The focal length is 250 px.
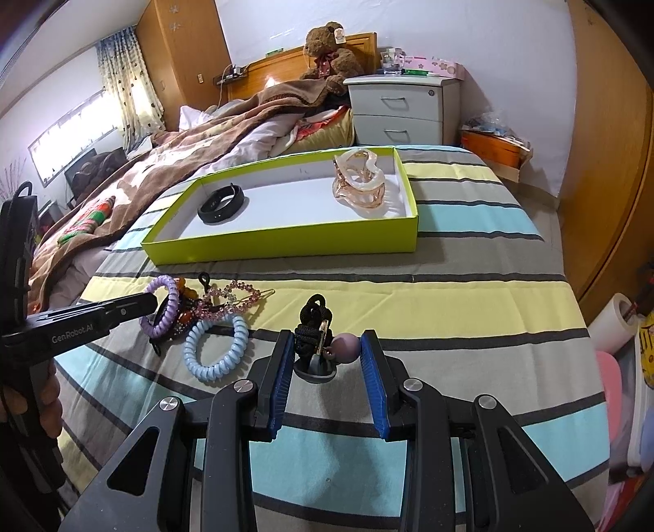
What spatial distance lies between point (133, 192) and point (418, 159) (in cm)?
99.1

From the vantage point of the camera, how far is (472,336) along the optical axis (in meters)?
0.13

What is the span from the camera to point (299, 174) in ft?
1.00

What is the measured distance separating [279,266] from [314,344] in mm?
108

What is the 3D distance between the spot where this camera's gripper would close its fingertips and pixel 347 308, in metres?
0.04

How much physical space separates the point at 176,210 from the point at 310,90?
40.93 inches

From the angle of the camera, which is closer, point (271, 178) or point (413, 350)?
point (413, 350)

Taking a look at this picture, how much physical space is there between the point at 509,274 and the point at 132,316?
0.29m

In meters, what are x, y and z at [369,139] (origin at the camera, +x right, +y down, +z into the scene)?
(0.190, -0.579, 0.958)

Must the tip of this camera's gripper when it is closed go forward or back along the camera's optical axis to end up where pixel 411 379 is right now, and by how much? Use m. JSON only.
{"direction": "back", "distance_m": 0.050}

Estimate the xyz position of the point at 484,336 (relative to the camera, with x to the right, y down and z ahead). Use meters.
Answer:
(0.100, 0.038, 0.131)

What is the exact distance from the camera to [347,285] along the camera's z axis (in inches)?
7.06

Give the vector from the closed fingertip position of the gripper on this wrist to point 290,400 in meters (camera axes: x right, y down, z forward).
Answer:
(-0.021, 0.035, 0.000)

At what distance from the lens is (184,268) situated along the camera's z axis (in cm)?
23.1

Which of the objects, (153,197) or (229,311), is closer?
(229,311)

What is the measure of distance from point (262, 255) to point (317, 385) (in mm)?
122

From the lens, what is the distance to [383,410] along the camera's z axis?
2.73 inches

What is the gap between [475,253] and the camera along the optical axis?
17.7cm

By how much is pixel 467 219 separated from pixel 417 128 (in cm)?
80.9

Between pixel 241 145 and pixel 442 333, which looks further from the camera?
pixel 241 145

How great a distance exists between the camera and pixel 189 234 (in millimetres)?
269

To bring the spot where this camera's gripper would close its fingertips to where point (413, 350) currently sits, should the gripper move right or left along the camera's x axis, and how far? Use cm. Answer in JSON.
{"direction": "right", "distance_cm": 5.1}

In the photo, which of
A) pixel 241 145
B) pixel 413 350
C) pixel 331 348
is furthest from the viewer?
pixel 241 145

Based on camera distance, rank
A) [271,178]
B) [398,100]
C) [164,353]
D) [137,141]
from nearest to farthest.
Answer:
[164,353]
[271,178]
[398,100]
[137,141]

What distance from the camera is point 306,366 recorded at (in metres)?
0.11

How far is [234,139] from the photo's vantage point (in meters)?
0.73

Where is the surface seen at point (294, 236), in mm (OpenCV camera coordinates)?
(-24, -29, 190)
